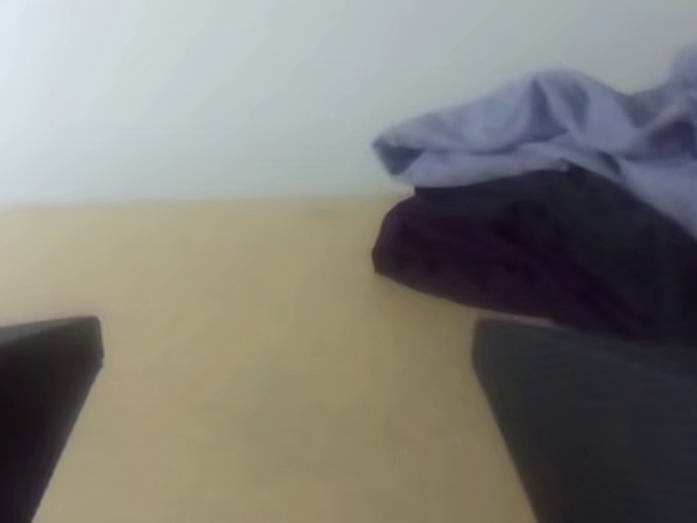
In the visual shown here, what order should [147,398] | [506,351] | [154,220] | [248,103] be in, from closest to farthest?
1. [506,351]
2. [147,398]
3. [154,220]
4. [248,103]

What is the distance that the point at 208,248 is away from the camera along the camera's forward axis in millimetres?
485

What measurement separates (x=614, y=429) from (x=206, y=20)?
62.9 centimetres

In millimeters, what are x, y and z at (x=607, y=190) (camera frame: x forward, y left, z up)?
(305, -142, 35)

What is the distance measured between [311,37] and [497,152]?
330 millimetres

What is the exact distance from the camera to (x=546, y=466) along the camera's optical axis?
90mm

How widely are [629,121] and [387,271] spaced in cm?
19.8

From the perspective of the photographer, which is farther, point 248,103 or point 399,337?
point 248,103

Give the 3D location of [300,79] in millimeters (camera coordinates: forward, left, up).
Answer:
(629, 51, 198)

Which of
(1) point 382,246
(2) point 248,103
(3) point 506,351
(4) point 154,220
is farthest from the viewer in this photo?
(2) point 248,103

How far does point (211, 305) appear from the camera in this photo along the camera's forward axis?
405mm

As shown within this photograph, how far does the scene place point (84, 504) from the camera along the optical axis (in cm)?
24.5

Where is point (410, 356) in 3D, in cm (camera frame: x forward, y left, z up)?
(34.5, -3.6, -5.6)

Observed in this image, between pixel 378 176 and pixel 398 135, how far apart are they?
280 millimetres

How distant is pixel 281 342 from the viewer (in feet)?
1.196

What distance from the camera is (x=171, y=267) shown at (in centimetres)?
45.6

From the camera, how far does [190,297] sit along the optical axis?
0.415 meters

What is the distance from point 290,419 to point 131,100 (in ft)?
1.595

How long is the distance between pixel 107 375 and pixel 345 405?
0.144 metres

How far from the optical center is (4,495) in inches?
2.66

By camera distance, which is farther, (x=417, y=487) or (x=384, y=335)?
(x=384, y=335)

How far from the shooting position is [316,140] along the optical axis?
659 mm

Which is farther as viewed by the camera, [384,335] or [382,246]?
[382,246]
